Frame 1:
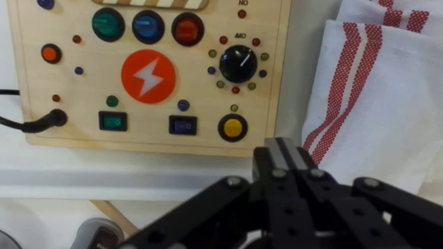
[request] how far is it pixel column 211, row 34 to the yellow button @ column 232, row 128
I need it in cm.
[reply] Looks like 7.1 centimeters.
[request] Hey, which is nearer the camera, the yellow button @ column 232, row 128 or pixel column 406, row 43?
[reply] pixel column 406, row 43
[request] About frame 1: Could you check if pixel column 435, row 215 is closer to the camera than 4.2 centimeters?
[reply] Nope
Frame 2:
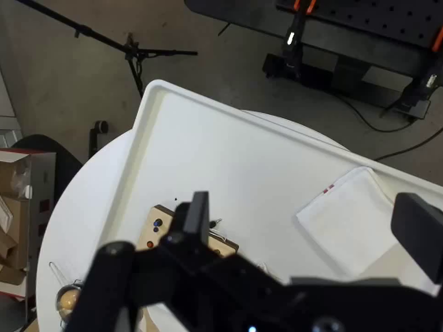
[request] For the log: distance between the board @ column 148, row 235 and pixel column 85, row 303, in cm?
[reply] The distance is about 65.3 centimeters.
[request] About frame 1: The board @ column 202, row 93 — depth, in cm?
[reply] 23.3 centimeters.
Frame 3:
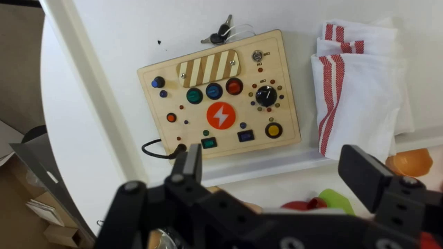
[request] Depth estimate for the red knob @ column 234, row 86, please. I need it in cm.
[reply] Its depth is about 32.0 centimeters.
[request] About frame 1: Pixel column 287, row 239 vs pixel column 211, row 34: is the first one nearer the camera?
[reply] Yep
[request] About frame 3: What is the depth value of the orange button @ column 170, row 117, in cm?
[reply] Somewhere near 35.4 centimeters.
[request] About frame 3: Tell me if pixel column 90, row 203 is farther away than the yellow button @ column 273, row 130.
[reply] Yep
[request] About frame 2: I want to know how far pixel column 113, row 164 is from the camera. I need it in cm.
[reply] Maybe 78.0 centimeters.
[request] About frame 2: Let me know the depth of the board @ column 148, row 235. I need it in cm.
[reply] Around 72.0 centimeters.
